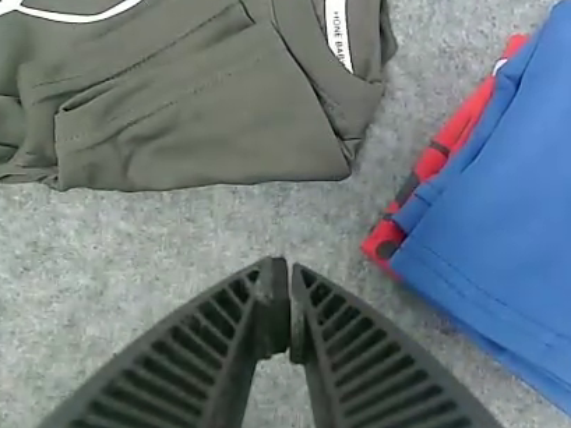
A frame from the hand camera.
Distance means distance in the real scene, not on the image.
d(the point at column 348, row 29, the point at column 271, row 116): 6.6 centimeters
direct distance the point at column 110, row 180–the point at column 187, row 20: 8.9 centimeters
the point at column 436, row 227 z distance from camera: 28.2 centimeters
depth reading for the point at column 110, row 180: 29.2 centimeters
camera range to the point at column 535, row 45: 30.8 centimeters
